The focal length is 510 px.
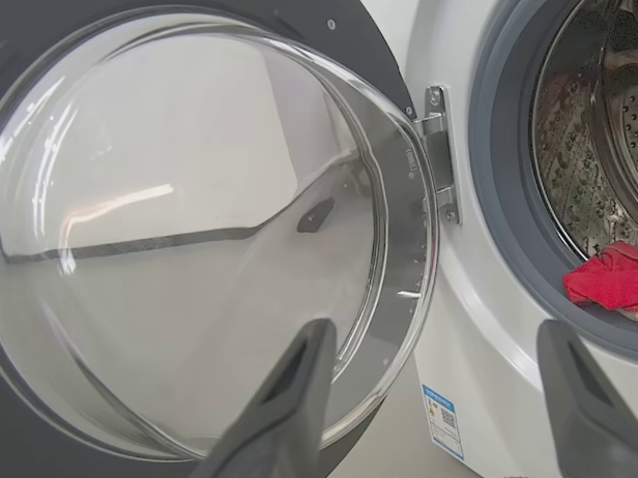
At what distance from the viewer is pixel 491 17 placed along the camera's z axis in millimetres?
392

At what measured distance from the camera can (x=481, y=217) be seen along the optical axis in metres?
0.48

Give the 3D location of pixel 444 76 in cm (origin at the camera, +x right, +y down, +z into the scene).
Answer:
(11.3, -15.0, 45.4)

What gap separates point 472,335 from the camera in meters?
0.53

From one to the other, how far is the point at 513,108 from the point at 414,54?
105mm

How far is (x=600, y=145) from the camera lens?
24.78 inches

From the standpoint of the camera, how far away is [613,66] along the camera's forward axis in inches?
23.52

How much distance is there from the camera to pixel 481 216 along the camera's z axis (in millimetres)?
483

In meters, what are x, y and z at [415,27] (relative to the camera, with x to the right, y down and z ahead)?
(0.086, -0.191, 0.450)

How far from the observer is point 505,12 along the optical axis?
374 mm

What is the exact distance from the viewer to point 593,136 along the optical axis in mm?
622

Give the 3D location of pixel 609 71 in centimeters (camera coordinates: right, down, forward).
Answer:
(37.1, -21.9, 60.1)

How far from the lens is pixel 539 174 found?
0.49m

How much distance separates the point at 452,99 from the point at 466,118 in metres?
0.02
